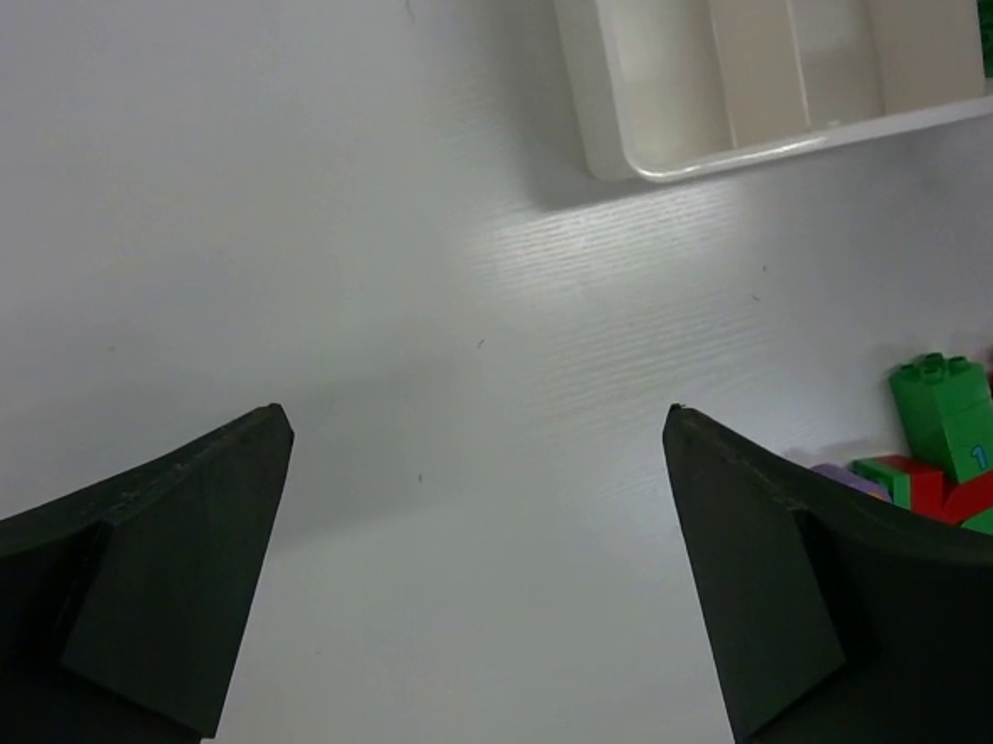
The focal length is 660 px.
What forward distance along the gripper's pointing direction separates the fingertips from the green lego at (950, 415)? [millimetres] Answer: Roughly 106 mm.
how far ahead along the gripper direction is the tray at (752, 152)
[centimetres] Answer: About 12.8 cm.
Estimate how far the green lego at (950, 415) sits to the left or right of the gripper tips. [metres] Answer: Just about 0.241 m right.
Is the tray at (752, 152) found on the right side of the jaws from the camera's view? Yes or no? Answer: Yes
